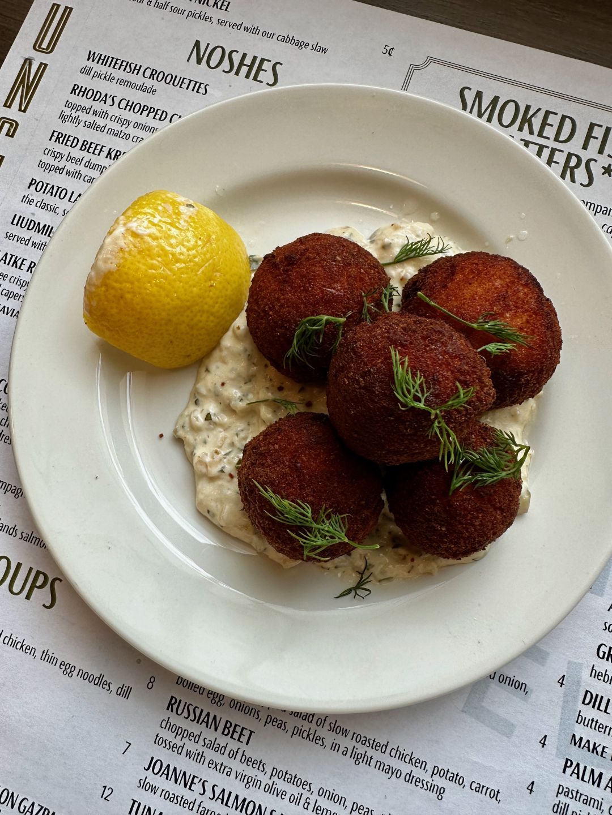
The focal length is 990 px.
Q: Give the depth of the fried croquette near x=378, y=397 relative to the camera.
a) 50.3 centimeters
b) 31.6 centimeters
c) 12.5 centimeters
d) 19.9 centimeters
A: b
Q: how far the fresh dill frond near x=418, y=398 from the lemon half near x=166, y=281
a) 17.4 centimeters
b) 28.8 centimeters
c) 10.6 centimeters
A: c
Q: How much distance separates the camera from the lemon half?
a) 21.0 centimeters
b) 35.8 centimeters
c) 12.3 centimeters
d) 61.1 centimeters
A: b
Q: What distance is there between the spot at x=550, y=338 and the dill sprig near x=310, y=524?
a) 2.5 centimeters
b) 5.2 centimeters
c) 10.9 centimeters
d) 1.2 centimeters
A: c
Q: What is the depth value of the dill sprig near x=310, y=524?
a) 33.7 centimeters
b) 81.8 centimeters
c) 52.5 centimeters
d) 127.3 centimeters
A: a
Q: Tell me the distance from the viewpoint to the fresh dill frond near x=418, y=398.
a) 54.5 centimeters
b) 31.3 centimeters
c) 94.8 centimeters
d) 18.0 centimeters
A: b
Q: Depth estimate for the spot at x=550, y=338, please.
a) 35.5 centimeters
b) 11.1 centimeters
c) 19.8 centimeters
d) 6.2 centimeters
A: a
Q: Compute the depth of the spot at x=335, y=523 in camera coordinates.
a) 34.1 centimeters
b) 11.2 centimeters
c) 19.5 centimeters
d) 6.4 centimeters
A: a
